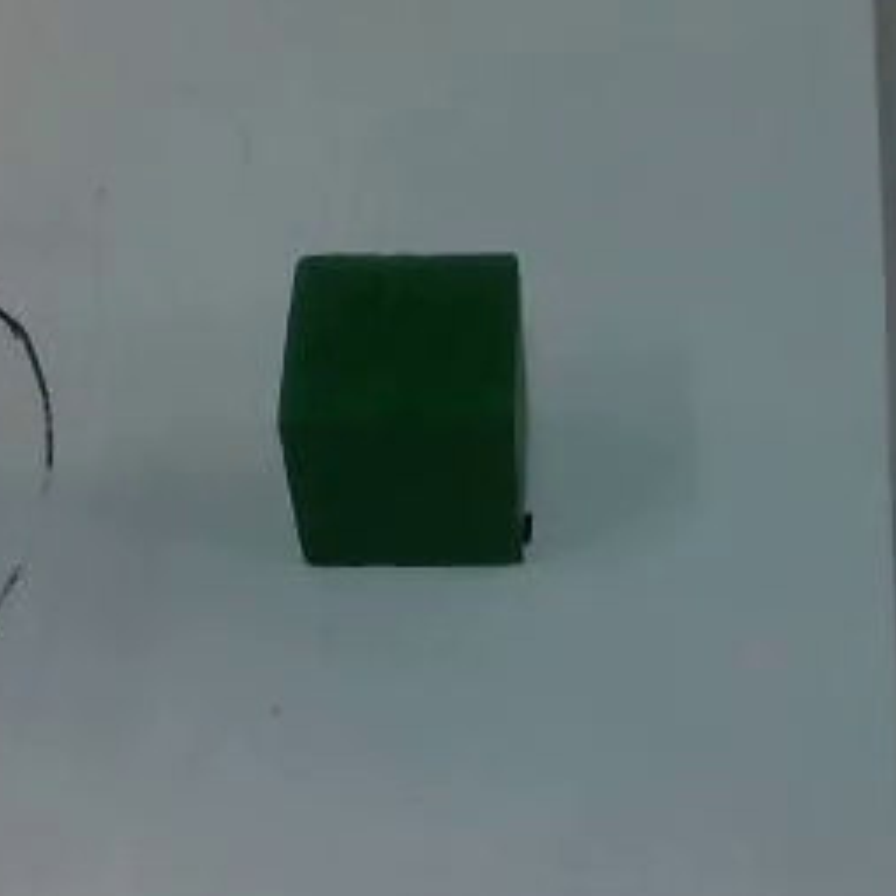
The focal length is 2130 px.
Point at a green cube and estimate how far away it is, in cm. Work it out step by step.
Pixel: (404, 404)
Edges: (404, 257), (404, 565)
Apparent size = 565 - 257 = 308 px
True size ~ 6.7 cm
Depth = focal length * true size / apparent size = 2130 * 6.7 / 308 = 46.3 cm
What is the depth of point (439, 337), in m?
0.441
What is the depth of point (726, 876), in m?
0.419
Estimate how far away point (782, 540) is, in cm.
47.1
